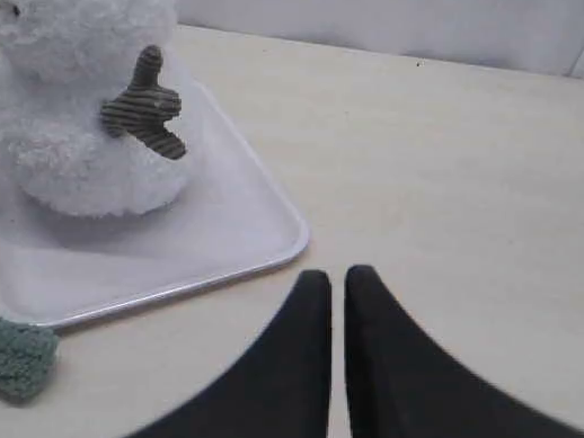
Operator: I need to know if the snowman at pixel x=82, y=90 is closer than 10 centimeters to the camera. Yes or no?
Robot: No
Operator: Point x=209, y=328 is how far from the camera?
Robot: About 33.3 centimeters
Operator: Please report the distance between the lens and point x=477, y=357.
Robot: About 34.2 centimeters
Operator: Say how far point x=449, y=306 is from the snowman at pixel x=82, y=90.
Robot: About 26.3 centimeters
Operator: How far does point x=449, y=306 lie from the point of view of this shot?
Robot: About 37.0 centimeters
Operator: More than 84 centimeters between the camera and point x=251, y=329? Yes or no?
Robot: No
